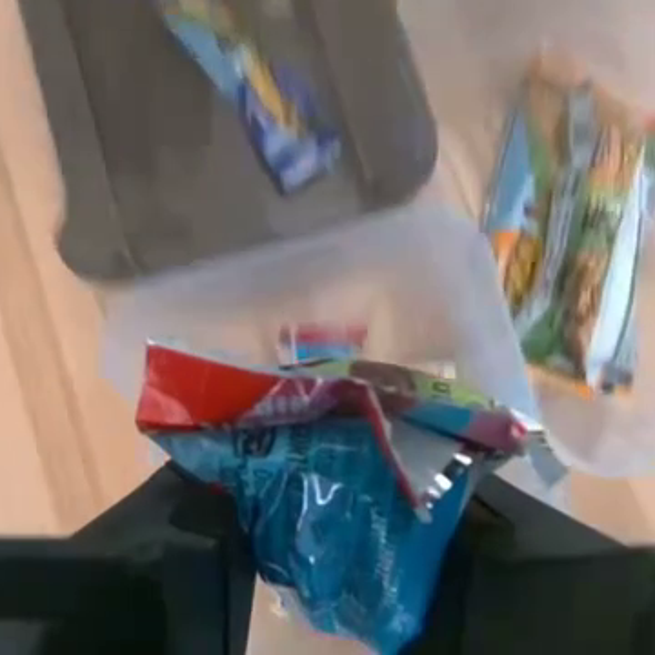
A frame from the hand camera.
Question: From the image, estimate how long the green-and-tan bar at (574,222) really is. Roughly is fine.
Answer: 5 in

Question: Between the green-and-tan bar at (574,222) and the blue granola bar at (333,501), which is further from where the shot was taken?
Answer: The green-and-tan bar

